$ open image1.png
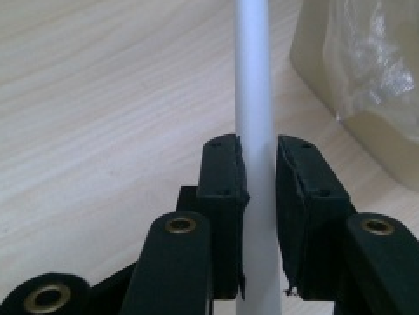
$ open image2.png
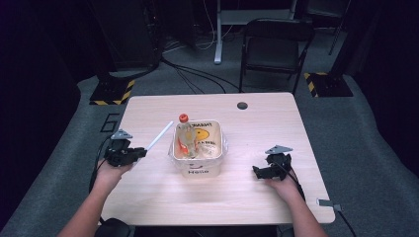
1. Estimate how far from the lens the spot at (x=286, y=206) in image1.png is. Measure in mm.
91
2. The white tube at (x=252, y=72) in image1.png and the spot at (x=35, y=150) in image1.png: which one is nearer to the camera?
white tube at (x=252, y=72) in image1.png
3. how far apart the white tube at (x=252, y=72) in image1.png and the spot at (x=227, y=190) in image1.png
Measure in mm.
49
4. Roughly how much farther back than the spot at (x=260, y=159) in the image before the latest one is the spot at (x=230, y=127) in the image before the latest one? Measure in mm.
138
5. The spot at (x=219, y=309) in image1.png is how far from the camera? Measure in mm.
201
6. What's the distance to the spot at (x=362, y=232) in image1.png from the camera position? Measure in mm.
70
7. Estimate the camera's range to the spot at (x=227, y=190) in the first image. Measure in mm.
82
